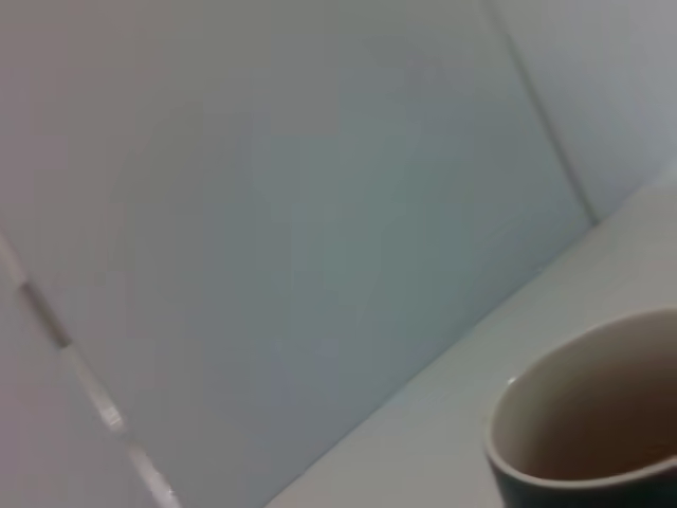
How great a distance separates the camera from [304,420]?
460 mm

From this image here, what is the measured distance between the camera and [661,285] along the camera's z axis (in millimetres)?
423

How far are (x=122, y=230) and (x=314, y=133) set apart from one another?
0.505 feet

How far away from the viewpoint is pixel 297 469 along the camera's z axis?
1.510 ft

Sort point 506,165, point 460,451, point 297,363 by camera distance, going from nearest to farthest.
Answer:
point 460,451
point 297,363
point 506,165

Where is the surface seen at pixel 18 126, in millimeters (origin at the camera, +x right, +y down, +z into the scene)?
(-186, -77, 387)

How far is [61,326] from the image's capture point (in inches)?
15.85

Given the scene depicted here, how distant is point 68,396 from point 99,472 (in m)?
0.05

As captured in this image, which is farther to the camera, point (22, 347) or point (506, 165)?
point (506, 165)

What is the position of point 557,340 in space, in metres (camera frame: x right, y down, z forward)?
(0.150, 0.056, 0.431)

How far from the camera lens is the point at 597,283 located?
481 millimetres

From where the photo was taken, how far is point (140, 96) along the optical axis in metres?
0.42

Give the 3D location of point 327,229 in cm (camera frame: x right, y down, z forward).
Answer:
(-0.3, -2.0, 47.3)

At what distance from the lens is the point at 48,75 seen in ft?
1.30

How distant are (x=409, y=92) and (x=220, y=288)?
0.22 meters

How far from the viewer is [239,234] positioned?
0.44 m

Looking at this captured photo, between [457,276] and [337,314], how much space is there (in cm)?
11.2

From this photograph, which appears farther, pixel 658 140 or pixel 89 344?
pixel 658 140

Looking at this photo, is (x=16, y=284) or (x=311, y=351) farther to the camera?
(x=311, y=351)

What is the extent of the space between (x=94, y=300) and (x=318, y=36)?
246 mm

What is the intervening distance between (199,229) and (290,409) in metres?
0.14

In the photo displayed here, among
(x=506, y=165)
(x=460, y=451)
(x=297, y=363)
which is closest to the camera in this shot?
(x=460, y=451)

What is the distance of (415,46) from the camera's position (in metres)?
0.52
